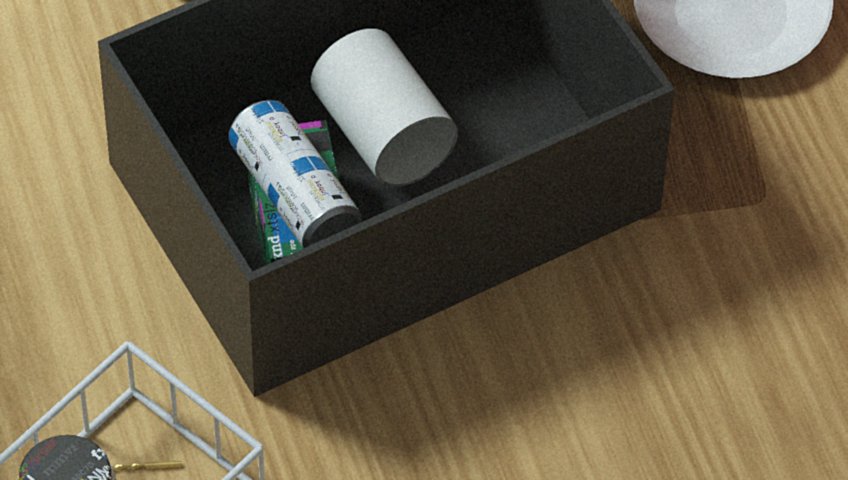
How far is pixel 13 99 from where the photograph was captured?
3167 millimetres

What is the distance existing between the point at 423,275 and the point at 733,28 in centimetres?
40.2

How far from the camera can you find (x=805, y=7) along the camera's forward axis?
3217 millimetres

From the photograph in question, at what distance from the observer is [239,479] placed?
9.709ft

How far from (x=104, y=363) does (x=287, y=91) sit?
0.35m

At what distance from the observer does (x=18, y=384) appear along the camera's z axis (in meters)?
3.01

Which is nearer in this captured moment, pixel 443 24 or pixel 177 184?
pixel 177 184

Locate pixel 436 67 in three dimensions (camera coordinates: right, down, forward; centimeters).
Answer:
(1.1, -14.6, 318.7)

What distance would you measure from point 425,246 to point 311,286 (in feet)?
0.34

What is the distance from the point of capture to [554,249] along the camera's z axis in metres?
3.07

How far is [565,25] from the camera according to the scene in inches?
122.74

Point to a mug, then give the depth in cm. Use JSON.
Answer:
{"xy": [384, 107], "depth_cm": 302.4}

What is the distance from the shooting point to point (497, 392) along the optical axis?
9.883ft

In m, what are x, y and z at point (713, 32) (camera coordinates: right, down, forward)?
(0.247, -0.177, 3.210)

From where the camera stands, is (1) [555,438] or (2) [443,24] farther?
(2) [443,24]

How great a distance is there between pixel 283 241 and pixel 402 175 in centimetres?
13.1

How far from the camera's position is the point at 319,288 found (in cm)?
292.7
